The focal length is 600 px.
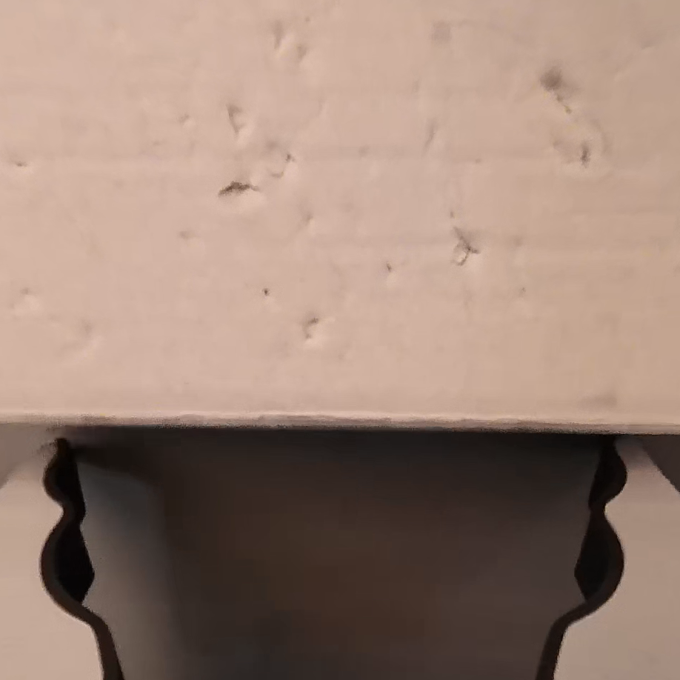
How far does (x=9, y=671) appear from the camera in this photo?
0.07m

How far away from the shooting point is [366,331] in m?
0.09

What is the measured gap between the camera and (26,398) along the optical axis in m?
0.09

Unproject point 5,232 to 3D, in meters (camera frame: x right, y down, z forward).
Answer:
(-0.049, -0.014, 0.093)

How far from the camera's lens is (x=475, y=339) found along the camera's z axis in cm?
9.2

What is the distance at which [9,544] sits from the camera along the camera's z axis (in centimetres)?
8.9

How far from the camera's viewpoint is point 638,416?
0.09 metres

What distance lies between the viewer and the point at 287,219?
0.09 m

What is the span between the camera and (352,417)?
3.62 inches

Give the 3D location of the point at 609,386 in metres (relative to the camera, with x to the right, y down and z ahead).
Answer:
(0.041, 0.008, 0.091)

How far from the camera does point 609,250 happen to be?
9.2cm
